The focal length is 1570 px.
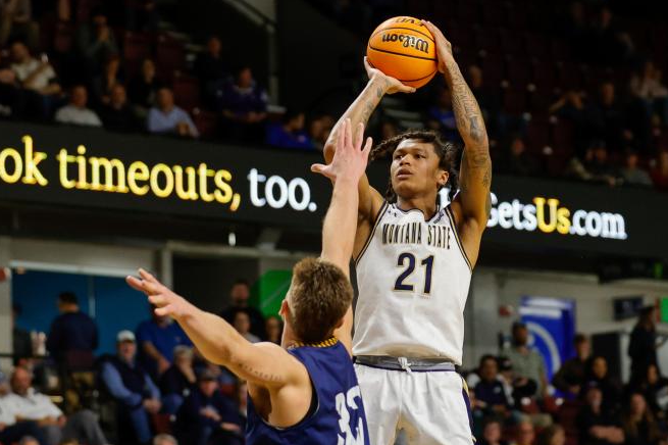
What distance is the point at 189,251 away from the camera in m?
18.3

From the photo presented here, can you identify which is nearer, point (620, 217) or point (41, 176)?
point (41, 176)

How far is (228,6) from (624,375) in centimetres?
717

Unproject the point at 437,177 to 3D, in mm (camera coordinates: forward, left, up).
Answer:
(7488, -492, 217)

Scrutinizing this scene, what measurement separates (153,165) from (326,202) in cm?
191

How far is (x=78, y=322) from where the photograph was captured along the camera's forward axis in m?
14.6

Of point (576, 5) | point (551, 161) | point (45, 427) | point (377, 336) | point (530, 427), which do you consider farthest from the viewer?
point (576, 5)

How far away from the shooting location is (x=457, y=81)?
747 centimetres

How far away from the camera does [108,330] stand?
18.4 metres

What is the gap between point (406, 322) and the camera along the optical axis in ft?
23.7

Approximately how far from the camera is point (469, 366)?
19.9m

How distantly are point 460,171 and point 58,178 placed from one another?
7.10m

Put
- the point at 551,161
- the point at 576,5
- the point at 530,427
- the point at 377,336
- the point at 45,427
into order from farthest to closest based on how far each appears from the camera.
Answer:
the point at 576,5 > the point at 551,161 > the point at 530,427 > the point at 45,427 > the point at 377,336

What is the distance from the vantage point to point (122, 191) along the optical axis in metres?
14.3

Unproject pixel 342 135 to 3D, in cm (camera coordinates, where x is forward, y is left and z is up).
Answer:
(632, -3, 35)

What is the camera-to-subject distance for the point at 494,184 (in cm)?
1631

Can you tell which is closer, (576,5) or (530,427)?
(530,427)

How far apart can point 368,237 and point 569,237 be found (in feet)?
31.9

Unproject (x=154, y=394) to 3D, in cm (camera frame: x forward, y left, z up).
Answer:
(1418, 162, -155)

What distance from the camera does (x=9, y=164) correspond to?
1372 centimetres

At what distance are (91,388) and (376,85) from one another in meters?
7.66

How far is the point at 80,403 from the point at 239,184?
2.60m
